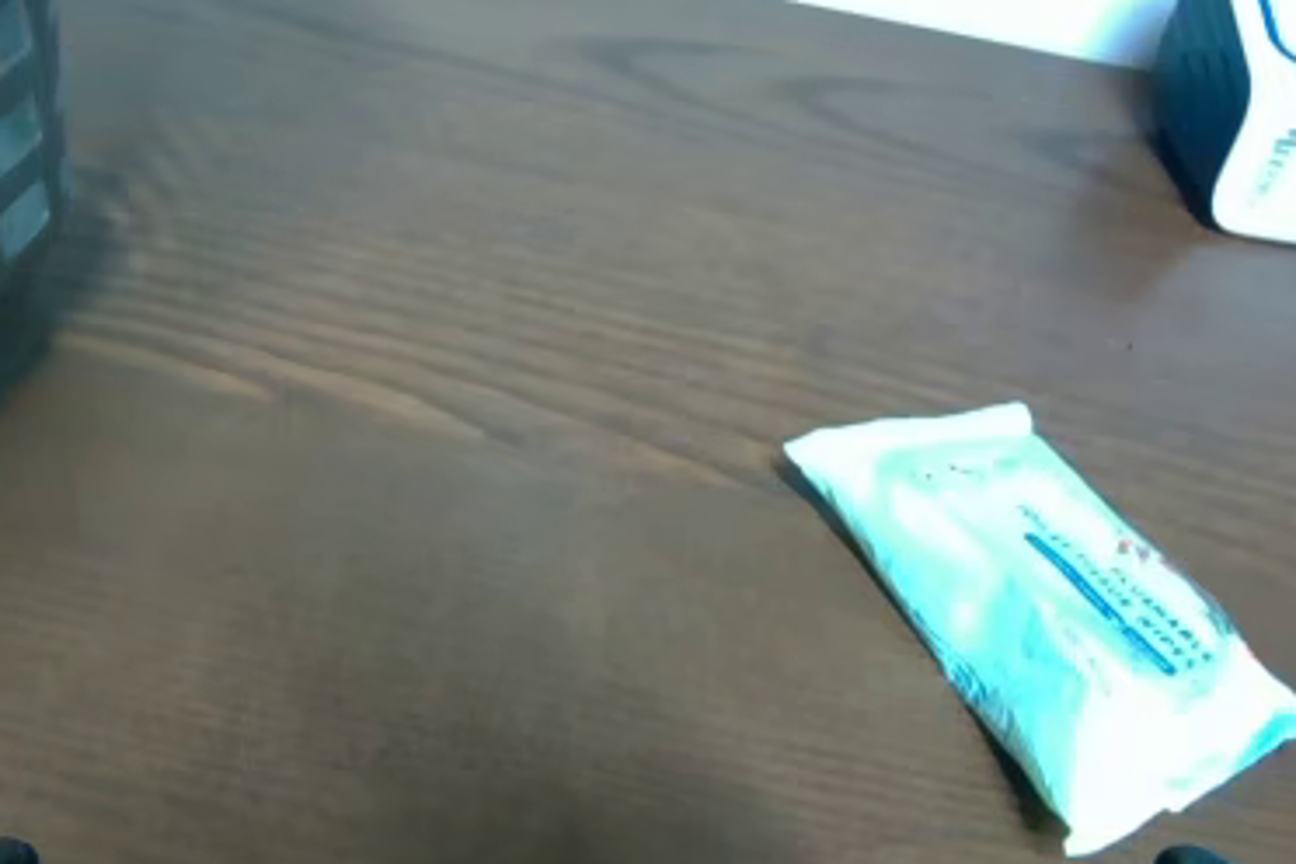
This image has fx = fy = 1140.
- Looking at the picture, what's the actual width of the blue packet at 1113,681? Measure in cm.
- 5.8 centimetres
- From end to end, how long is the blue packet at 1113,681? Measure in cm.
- 11.6 centimetres
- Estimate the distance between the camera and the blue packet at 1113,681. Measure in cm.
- 24.8 centimetres
